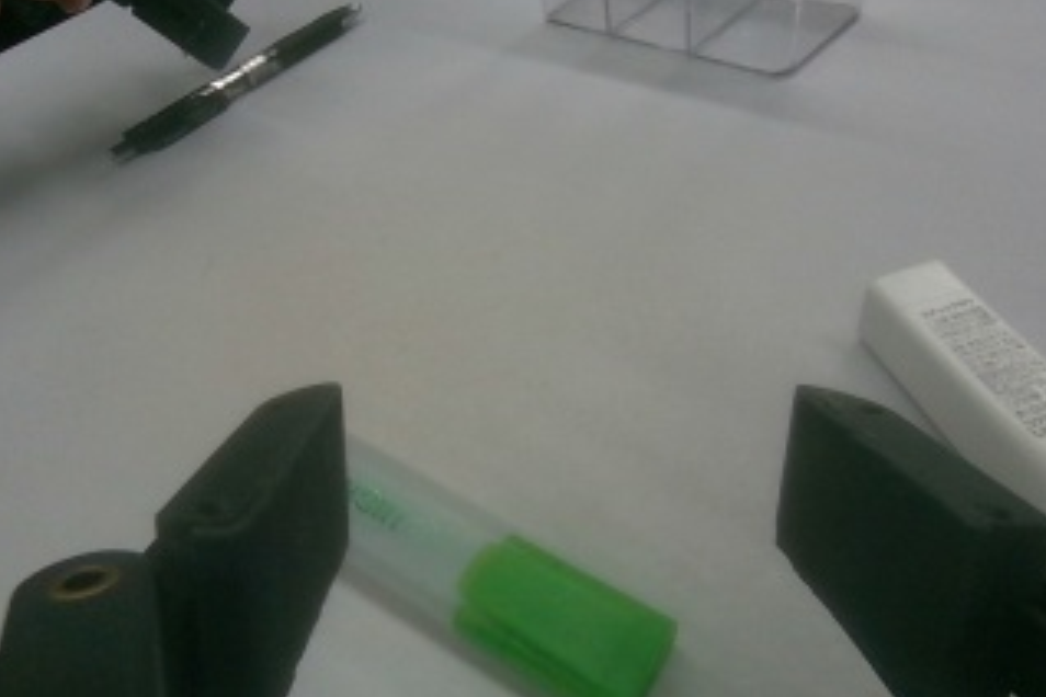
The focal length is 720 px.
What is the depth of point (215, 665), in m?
0.067
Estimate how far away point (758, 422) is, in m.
0.176
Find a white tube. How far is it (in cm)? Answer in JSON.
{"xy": [1001, 402], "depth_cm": 14.1}
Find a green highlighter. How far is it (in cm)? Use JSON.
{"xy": [537, 613], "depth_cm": 14.1}
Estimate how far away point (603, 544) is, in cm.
16.4
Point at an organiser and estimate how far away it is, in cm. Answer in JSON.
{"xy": [754, 27], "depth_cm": 26.0}
